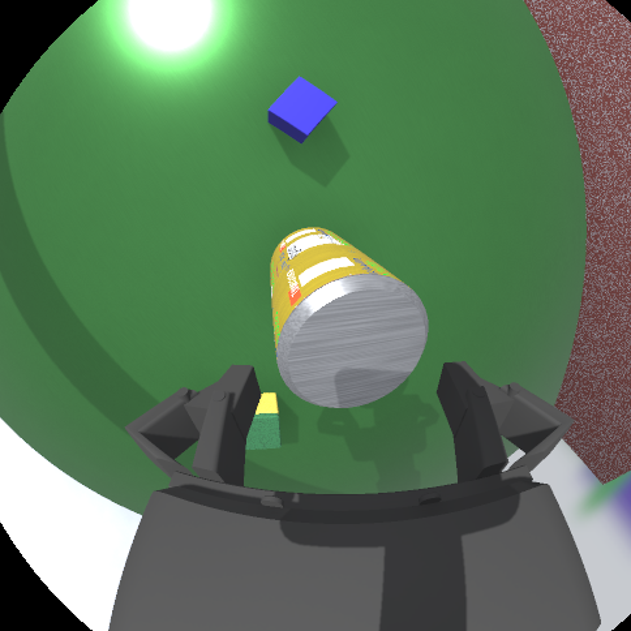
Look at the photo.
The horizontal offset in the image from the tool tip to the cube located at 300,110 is 2.8 centimeters left.
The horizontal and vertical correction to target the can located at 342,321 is 0.2 centimeters left and 2.4 centimeters up.
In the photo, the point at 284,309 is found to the left of the gripper.
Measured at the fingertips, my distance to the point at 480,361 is 32.0 centimeters.
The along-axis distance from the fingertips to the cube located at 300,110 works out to 8.8 centimeters.
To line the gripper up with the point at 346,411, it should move 0.3 centimeters left and 17.4 centimeters down.
